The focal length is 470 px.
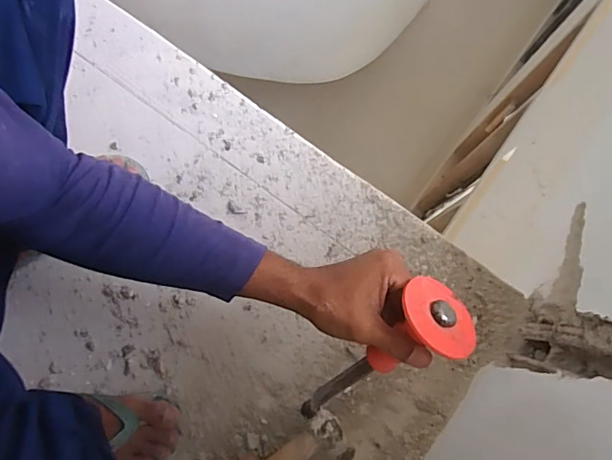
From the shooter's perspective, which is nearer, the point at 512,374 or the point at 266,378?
the point at 512,374

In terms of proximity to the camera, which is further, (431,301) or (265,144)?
(265,144)

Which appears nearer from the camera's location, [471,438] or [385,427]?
[385,427]

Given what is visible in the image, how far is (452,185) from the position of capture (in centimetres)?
284.4

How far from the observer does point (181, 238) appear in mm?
405

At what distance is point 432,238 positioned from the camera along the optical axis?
685 millimetres

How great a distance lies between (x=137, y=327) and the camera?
654 millimetres

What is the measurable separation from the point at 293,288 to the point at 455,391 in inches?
13.74

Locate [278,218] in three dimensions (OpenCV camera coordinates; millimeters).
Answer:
(-40, -17, 687)

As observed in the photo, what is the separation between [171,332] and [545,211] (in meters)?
0.697

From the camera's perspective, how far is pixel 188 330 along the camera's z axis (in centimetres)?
65.5

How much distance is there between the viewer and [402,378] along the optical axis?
0.648 m

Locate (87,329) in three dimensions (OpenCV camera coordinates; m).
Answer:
(-0.304, 0.138, 0.653)

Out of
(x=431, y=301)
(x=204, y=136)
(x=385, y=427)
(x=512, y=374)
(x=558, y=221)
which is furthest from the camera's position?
(x=558, y=221)

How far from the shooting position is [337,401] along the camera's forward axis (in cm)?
64.0

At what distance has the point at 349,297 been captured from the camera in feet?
1.371

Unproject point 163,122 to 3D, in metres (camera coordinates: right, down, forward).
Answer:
(-0.215, -0.163, 0.711)

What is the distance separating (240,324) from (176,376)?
11.1cm

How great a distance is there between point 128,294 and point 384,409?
38.9cm

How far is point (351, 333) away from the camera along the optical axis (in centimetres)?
41.5

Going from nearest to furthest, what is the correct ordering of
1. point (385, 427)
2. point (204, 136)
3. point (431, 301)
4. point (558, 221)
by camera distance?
point (431, 301) < point (385, 427) < point (204, 136) < point (558, 221)

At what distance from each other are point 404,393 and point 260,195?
34.5 centimetres

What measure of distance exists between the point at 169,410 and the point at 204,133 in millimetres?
393
